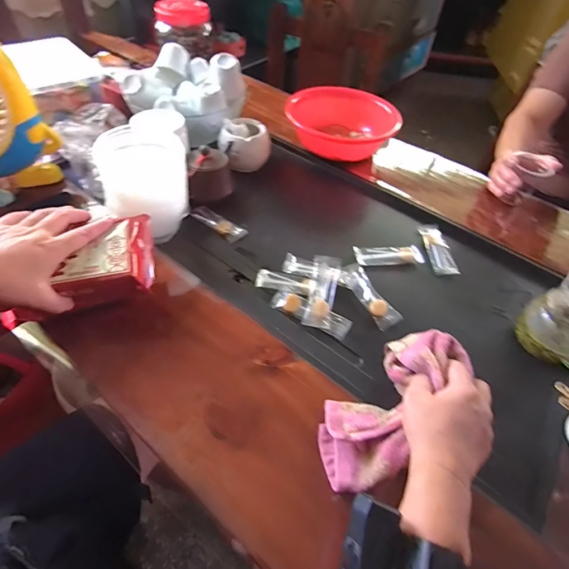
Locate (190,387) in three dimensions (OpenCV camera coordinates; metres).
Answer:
(-0.107, 0.118, 0.400)

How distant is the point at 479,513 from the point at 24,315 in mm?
547

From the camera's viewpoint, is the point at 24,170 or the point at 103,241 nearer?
the point at 103,241

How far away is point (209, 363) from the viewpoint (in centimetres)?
42.2

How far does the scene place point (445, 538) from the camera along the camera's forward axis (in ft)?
0.882

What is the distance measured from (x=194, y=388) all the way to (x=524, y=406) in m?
0.432

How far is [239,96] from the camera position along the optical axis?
71.5cm

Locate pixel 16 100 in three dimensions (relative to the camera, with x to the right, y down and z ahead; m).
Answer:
(-0.411, -0.282, 0.538)

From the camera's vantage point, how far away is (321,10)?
4.022ft

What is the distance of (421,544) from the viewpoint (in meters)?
0.268

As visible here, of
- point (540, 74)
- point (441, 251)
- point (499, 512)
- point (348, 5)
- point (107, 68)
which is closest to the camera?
point (499, 512)

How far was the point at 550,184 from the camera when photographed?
3.379ft

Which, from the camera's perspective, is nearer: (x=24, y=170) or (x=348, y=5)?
(x=24, y=170)

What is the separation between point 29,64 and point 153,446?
81.2 centimetres

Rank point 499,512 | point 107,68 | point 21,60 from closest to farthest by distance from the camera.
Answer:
point 499,512 < point 21,60 < point 107,68

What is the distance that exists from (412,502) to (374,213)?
0.519m

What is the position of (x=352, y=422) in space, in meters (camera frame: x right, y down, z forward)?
(0.071, 0.144, 0.368)

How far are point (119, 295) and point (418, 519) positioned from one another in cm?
41.6

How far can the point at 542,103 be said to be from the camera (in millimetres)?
877

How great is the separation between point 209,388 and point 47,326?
0.226 m

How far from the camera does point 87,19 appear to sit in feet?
4.663

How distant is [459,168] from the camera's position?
76.8 cm

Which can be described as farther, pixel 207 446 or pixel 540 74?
pixel 540 74
